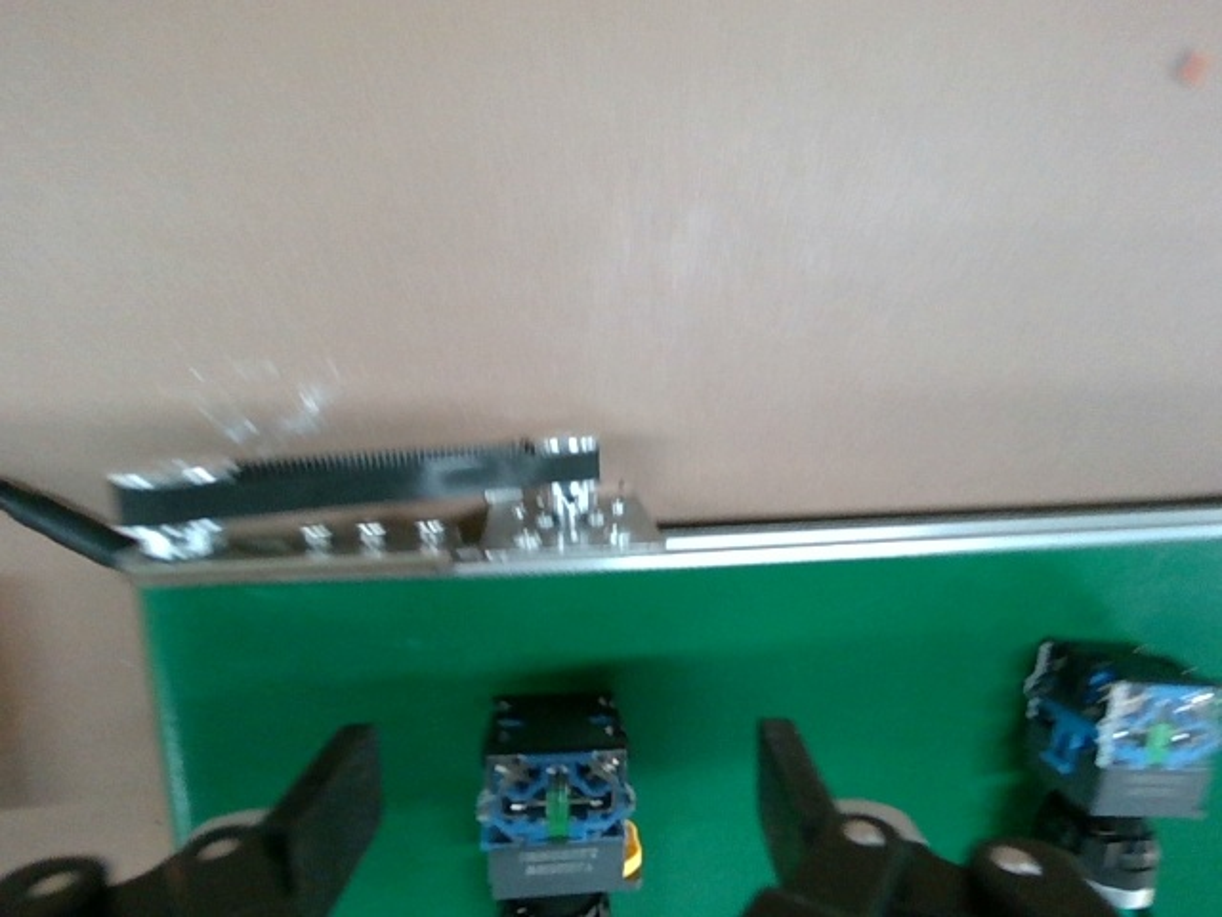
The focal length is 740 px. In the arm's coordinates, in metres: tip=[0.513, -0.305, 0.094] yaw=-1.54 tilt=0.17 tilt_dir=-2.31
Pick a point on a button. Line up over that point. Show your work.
Button: pixel (558, 795)
Spot straight below the gripper: (562, 675)
Error right in the image ~ -0.004 m
Error up in the image ~ -0.018 m
Image right, in the arm's axes = (cos(yaw), sin(yaw)) = (cos(-1.54), sin(-1.54)) = (0.031, -1.000)
Image up, in the arm's axes = (-sin(yaw), cos(yaw)) = (1.000, 0.031)
Move = error right * image right + error up * image up = -0.004 * (0.031, -1.000) + (-0.018) * (1.000, 0.031) = (-0.018, 0.003) m
Target = tip + move = (0.513, -0.305) + (-0.018, 0.003) = (0.495, -0.302) m
Length of the move = sqrt((-0.018)**2 + 0.003**2) = 0.018 m
Already lined up (within 0.02 m)? 0.018 < 0.02, so yes
